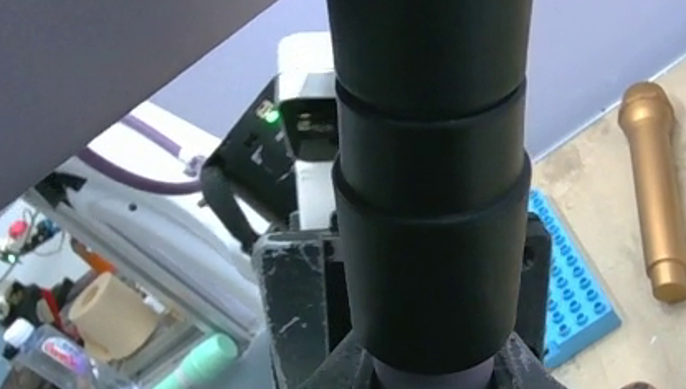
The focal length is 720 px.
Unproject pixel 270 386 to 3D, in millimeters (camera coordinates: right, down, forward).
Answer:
(-79, 214, 806)

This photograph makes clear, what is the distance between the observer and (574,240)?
62.3cm

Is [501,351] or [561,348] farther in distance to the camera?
[561,348]

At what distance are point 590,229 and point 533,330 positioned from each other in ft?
1.392

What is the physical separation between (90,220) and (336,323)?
23.62 inches

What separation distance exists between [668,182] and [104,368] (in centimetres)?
77.3

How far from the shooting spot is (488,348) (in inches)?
4.13

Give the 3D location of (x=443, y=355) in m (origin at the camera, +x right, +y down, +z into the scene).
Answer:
(0.015, 0.023, 0.102)

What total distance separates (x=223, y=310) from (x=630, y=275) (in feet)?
1.595

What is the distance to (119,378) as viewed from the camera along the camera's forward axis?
3.357 ft

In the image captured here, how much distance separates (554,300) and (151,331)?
0.785m

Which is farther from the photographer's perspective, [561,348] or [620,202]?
[620,202]

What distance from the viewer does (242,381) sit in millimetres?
845

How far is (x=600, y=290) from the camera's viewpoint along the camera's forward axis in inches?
21.11

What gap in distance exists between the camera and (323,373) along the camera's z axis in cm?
10.8

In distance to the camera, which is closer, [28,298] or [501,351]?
[501,351]

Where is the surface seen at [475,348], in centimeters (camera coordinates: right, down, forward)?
(1.9, 2.3, 10.3)

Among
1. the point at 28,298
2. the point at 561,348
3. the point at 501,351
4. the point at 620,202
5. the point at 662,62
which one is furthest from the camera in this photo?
the point at 28,298

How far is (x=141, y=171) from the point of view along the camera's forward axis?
0.425 m

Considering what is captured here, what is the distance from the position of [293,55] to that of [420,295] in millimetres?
141

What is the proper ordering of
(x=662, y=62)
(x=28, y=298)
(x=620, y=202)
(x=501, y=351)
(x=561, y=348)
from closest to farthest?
(x=501, y=351), (x=561, y=348), (x=620, y=202), (x=662, y=62), (x=28, y=298)

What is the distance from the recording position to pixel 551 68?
750 millimetres

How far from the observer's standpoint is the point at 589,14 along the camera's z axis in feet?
2.366
